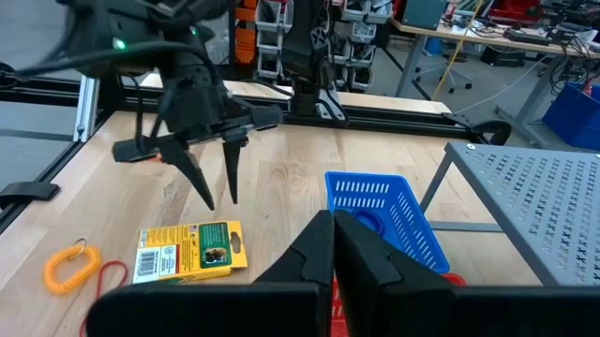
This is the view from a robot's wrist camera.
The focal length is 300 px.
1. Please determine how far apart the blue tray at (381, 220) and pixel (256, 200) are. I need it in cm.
about 18 centimeters
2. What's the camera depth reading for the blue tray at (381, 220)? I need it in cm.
about 42 centimeters
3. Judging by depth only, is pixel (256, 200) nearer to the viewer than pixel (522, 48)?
yes
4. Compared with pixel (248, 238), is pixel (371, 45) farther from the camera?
yes
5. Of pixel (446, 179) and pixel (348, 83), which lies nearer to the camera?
pixel (446, 179)
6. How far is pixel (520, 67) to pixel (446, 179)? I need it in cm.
about 459 centimeters
